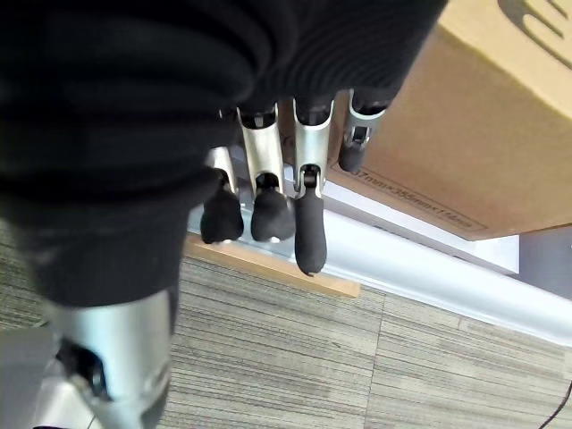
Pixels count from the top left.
Prompt: Is point (418, 193) set back farther from the camera than point (530, 183)? Format: JSON
Response: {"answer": true}

Prompt: How far into the scene is point (473, 94), counting from the camera in cm? Format: JSON
Response: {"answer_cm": 11.7}

Prompt: What's the depth of point (542, 86) in this frame in cm? Format: JSON
Response: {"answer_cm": 11.0}

Prompt: If I'm looking through this camera, how far away is point (407, 371) in cm? Format: JSON
Response: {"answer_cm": 69.3}

Prompt: Point (391, 349) is how far from the camera in cm? Format: JSON
Response: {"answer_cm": 68.6}

Prompt: Depth estimate for point (433, 218), please. (in cm) Format: JSON
Response: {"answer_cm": 21.5}

